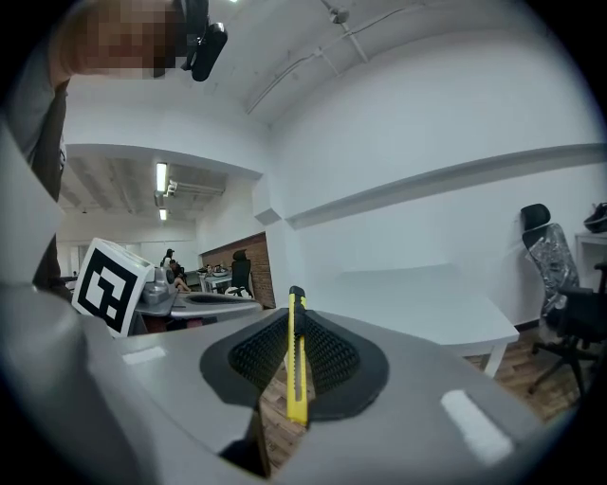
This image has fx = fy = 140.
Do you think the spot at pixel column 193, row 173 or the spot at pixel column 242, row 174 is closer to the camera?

The spot at pixel column 242, row 174.

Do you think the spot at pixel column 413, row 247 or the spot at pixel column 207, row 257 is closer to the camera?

The spot at pixel column 413, row 247.

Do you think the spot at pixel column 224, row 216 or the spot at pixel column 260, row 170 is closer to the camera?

The spot at pixel column 260, row 170.

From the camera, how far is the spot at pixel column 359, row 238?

1.35 m.

